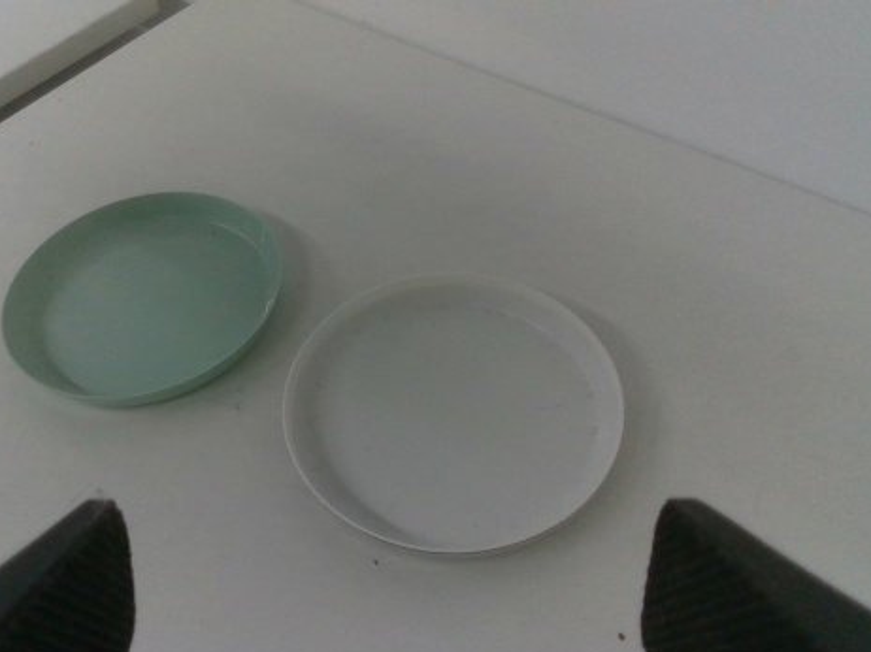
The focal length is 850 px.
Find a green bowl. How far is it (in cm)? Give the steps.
Pixel: (144, 298)
Opposite edges: (6, 346), (280, 255)
Size in the image = √((280 - 6)² + (346 - 255)²) = 289 px
Real size ≈ 18.8 cm
Depth = focal length · real size / size in the image = 850 · 18.8 / 289 = 55.3 cm
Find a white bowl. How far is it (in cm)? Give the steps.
Pixel: (455, 409)
Opposite edges: (283, 416), (623, 416)
Size in the image = 623 - 283 = 340 px
Real size ≈ 18.8 cm
Depth = focal length · real size / size in the image = 850 · 18.8 / 340 = 47.0 cm
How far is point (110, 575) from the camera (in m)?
0.109
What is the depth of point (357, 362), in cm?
52.2
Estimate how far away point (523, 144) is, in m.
0.661
